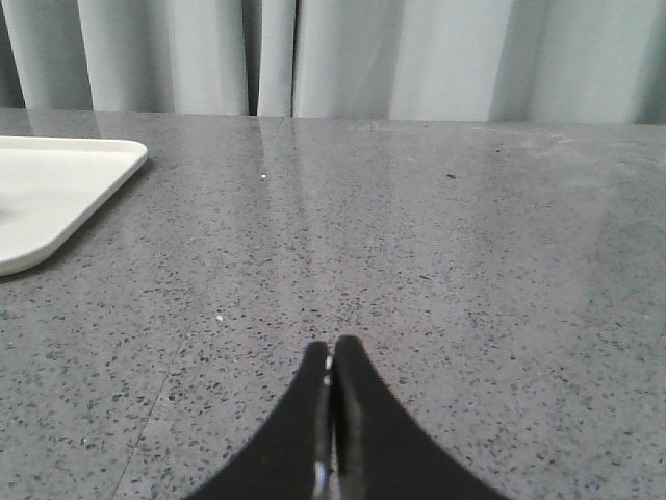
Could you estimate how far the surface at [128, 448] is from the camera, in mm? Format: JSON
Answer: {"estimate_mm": 187}
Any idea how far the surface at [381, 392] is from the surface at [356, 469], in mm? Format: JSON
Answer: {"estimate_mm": 22}
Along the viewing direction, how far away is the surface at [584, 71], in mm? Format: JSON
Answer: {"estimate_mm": 591}
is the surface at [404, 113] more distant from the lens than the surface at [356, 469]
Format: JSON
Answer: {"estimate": true}
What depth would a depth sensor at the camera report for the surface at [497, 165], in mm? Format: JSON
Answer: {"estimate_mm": 471}
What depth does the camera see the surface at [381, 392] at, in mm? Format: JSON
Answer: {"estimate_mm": 88}
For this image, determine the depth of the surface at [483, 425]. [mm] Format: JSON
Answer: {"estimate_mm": 199}
